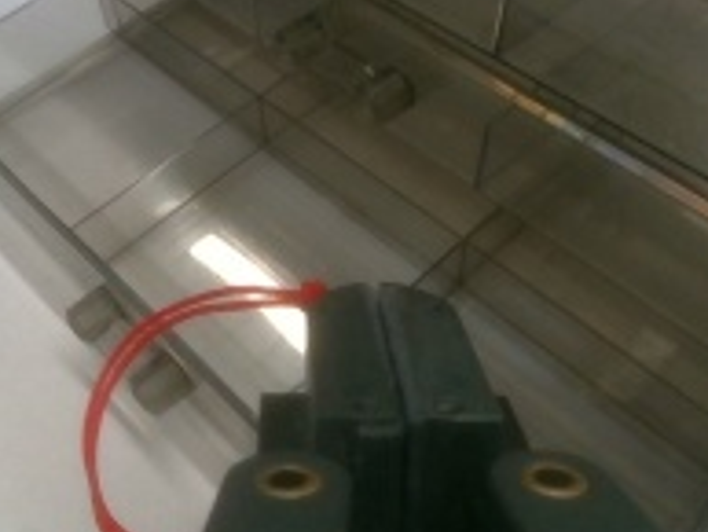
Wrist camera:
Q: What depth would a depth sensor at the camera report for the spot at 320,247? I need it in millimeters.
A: 212 millimeters
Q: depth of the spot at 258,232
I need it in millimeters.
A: 215 millimeters
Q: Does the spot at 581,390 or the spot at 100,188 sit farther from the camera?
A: the spot at 100,188
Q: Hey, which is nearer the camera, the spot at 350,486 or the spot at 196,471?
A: the spot at 350,486
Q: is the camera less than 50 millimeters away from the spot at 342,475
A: nope
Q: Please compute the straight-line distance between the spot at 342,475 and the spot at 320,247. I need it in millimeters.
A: 144 millimeters
